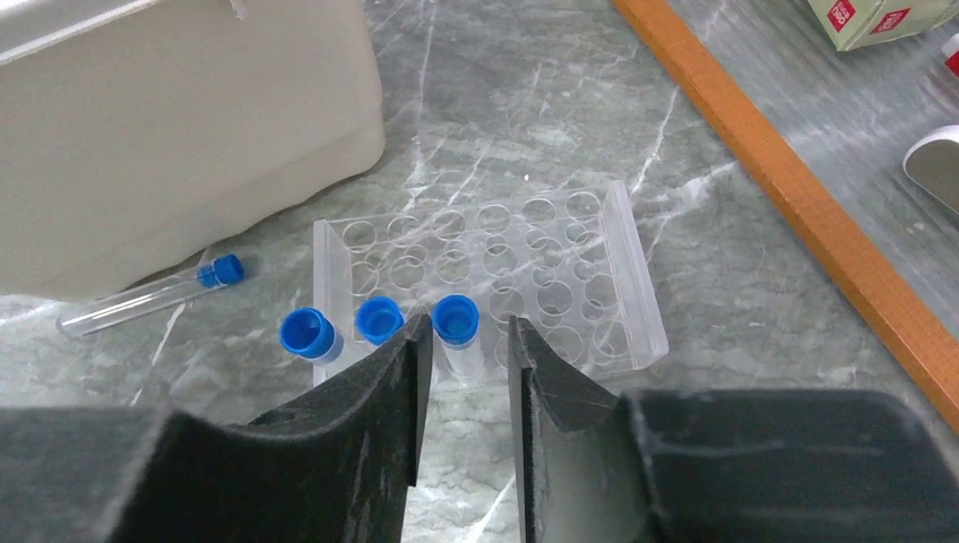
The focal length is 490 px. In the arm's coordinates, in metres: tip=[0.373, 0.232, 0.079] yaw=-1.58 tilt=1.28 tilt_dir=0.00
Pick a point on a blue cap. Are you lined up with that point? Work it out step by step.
Blue cap: pixel (378, 316)
Going straight down, the gripper lands at: (469, 330)
Offset right in the image ≈ -0.025 m
Offset up in the image ≈ 0.000 m
Image right, in the arm's axes = (cos(yaw), sin(yaw)) = (cos(-1.58), sin(-1.58)) = (-0.009, -1.000)
Image up, in the arm's axes = (-sin(yaw), cos(yaw)) = (1.000, -0.009)
Move = offset right × image right + offset up × image up = -0.025 × (-0.009, -1.000) + 0.000 × (1.000, -0.009) = (0.000, 0.025) m
New position = tip + move = (0.373, 0.232) + (0.000, 0.025) = (0.373, 0.257) m
Distance to move = √(0.000² + 0.025²) = 0.025 m
Lined up (within 0.02 m)? 0.025 ≥ 0.02, so no
